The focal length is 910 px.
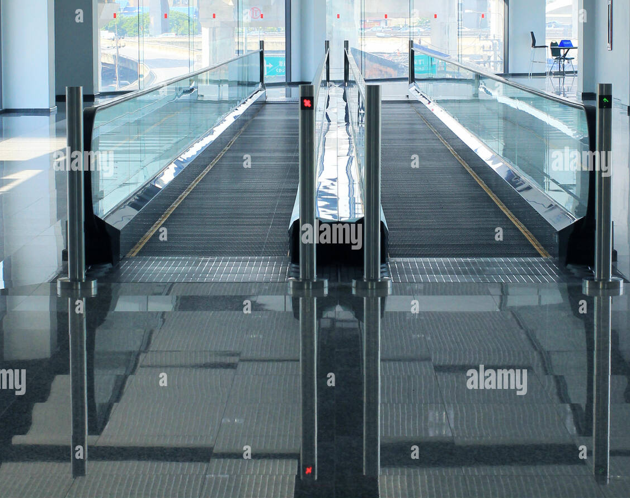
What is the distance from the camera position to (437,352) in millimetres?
3944

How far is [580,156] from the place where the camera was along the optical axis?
18.7ft

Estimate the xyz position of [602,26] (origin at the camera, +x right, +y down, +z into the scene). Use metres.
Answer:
(5.80, -4.50, 18.38)

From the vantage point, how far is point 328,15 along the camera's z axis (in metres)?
24.8

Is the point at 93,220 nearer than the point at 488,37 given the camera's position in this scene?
Yes

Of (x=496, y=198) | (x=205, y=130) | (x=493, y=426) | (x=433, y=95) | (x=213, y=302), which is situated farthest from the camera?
(x=433, y=95)

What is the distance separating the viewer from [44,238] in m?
6.57

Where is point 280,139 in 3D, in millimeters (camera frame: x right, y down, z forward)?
(-467, -1470, 12226)

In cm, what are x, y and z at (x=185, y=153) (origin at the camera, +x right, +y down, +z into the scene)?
(-122, -90, 861)

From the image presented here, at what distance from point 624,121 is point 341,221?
1048 centimetres

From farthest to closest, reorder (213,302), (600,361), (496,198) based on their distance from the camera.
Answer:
(496,198) → (213,302) → (600,361)

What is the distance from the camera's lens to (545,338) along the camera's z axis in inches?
162

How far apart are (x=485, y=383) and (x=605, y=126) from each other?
214cm

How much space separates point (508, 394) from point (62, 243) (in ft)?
12.6

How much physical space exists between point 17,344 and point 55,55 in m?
15.7

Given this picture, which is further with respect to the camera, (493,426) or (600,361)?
(600,361)

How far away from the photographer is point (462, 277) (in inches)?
212

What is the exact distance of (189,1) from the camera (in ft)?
71.8

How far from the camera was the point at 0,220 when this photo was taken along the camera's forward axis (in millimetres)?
7317

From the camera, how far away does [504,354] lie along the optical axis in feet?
12.8

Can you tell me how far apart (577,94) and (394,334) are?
53.9 ft

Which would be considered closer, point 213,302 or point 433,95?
point 213,302

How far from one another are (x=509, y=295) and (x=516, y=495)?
231cm
